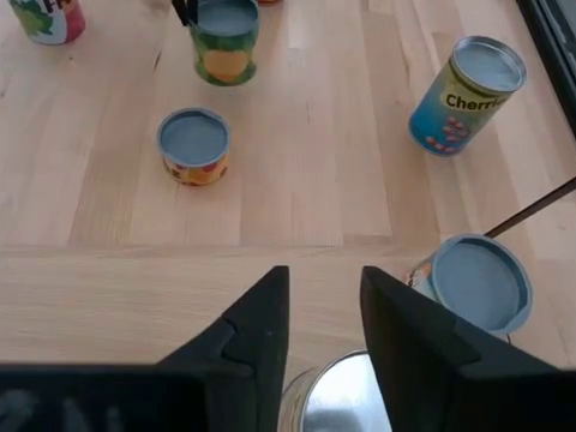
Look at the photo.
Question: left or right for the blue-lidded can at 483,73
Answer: Easy: right.

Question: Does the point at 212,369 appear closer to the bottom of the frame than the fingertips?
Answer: Yes.

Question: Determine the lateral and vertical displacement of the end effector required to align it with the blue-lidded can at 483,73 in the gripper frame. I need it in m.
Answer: Move 0.158 m to the right and 0.053 m up.

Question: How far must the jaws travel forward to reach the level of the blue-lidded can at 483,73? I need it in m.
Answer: The blue-lidded can at 483,73: 0.262 m.

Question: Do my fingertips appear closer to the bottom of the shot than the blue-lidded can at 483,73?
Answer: Yes.

